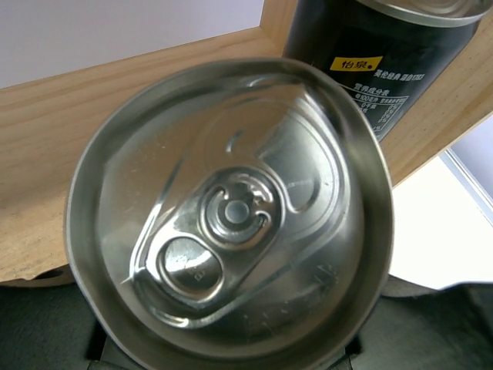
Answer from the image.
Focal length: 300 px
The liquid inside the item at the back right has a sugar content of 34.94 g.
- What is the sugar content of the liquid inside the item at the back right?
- Its sugar content is 34.94 g.
- For alignment with the black can @ (x=385, y=55), what lateral step should the arm take?
- Just about 4.6 centimetres right.
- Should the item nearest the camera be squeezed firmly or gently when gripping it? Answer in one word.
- Gently
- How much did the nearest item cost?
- I can't tell its price from the photo.
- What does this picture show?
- It shows a close view of the silver top of a sealed drink can, with a dark can behind it and a wooden surface nearby.
